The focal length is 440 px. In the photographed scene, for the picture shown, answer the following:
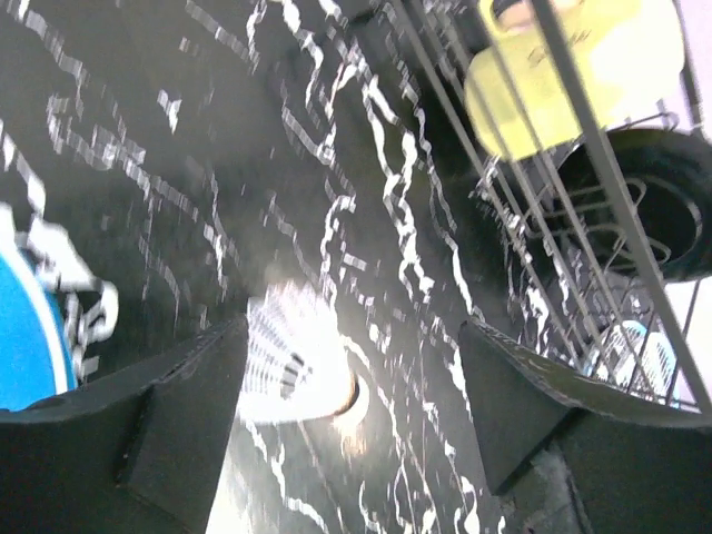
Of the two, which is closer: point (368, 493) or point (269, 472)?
point (269, 472)

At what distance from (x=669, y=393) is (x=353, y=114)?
348 mm

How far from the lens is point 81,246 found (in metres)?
0.18

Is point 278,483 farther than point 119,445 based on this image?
Yes

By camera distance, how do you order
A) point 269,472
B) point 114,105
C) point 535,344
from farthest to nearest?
point 535,344
point 269,472
point 114,105

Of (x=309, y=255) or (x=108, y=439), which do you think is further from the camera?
(x=309, y=255)

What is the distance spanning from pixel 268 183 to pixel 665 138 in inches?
11.39

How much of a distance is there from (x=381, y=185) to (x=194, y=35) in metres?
0.13

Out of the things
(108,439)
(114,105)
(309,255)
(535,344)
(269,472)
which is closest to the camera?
(108,439)

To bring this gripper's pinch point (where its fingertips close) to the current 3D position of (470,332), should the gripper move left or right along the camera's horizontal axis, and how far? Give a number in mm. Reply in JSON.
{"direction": "right", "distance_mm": 38}

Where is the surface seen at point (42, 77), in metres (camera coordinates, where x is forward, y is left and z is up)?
(0.174, 0.127, 0.079)

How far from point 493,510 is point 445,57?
340 mm

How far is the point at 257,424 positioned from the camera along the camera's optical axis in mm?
216

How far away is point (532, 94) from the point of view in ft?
0.90

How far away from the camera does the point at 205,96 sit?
215mm

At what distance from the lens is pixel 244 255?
220mm

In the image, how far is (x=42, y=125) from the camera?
0.565 ft

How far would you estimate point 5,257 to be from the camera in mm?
140

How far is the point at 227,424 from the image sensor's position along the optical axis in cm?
12.7

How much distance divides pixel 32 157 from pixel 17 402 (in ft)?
0.31

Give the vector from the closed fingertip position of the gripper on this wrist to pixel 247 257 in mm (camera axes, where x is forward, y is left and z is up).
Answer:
(72, 54, 26)

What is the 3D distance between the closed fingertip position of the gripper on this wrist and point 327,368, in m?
0.10

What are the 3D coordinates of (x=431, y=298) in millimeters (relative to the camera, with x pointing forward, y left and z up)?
(302, -51, -19)

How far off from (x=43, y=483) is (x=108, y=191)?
0.16 meters

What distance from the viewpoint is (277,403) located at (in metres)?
0.22

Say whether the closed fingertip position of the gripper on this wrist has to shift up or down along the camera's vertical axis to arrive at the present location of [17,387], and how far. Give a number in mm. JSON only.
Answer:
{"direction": "down", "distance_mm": 19}

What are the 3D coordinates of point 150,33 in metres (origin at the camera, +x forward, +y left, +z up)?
(0.201, 0.097, 0.111)
